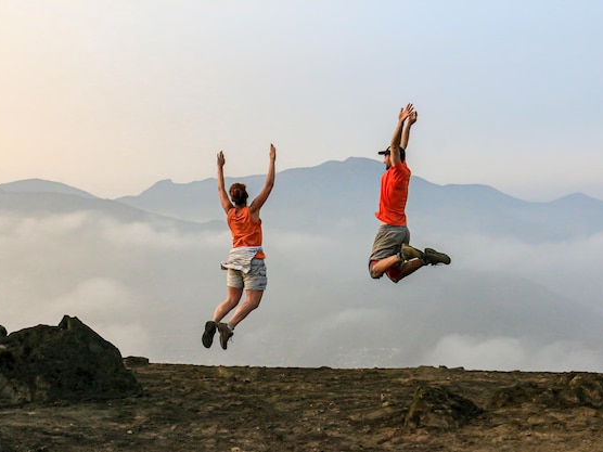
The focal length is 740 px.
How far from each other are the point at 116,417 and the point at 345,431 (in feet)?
9.97

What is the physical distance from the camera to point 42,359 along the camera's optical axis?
1061 centimetres

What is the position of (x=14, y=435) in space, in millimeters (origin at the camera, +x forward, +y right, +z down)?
(8395, -3248, 2371)

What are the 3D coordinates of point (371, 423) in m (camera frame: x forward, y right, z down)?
(9.16, 0.87, 2.46)

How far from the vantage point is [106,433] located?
29.4 ft

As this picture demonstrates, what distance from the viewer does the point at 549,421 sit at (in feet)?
27.9

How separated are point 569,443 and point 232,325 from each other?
536cm

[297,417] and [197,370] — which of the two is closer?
[297,417]

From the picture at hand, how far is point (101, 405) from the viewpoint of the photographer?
10.3 m

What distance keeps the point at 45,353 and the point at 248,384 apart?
125 inches

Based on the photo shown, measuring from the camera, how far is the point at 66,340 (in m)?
10.8

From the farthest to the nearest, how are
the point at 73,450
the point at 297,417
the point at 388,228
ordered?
the point at 388,228 → the point at 297,417 → the point at 73,450

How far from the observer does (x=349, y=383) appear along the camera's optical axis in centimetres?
1200

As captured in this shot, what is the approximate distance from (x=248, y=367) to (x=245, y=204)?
3619 millimetres

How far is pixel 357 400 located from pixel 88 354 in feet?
13.1

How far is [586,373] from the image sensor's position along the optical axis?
1214 cm

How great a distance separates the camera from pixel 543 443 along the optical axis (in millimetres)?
7896

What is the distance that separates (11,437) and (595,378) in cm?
709

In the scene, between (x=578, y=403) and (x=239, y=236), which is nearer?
(x=578, y=403)

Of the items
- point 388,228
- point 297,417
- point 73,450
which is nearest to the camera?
point 73,450

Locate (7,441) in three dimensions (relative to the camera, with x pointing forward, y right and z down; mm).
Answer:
(8121, -3224, 2364)

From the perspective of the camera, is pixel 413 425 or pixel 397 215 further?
pixel 397 215

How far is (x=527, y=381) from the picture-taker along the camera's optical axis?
12.3 m
